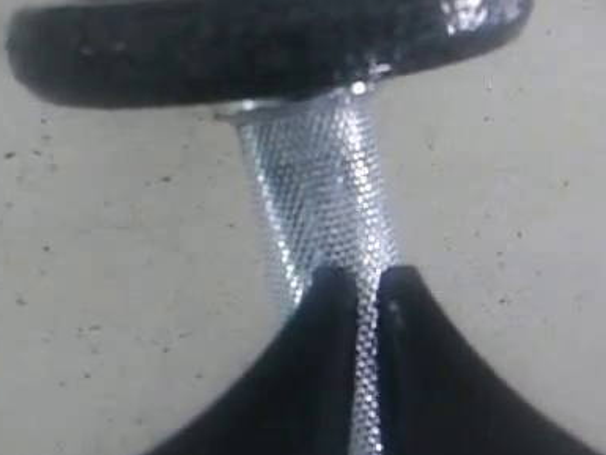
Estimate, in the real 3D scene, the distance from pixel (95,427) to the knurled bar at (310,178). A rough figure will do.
About 9 cm

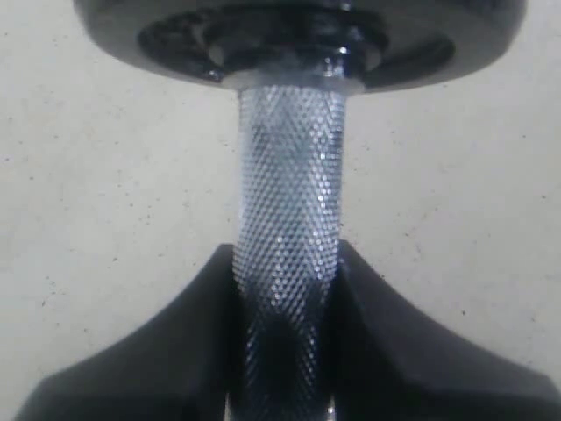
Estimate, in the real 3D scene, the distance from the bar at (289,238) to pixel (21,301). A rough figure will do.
About 14 cm

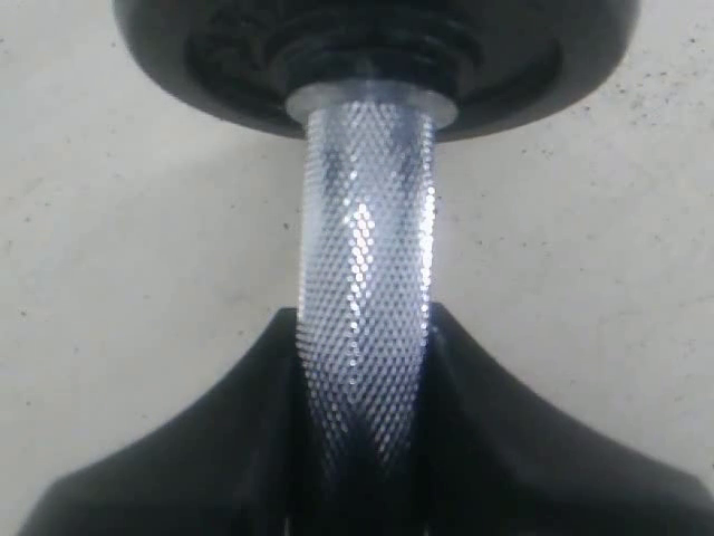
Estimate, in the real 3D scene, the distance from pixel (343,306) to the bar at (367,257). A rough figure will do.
About 1 cm

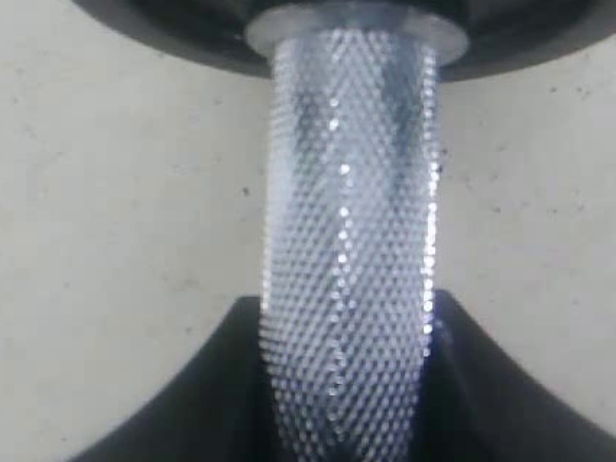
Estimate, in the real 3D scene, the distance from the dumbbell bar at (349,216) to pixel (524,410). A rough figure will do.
About 3 cm

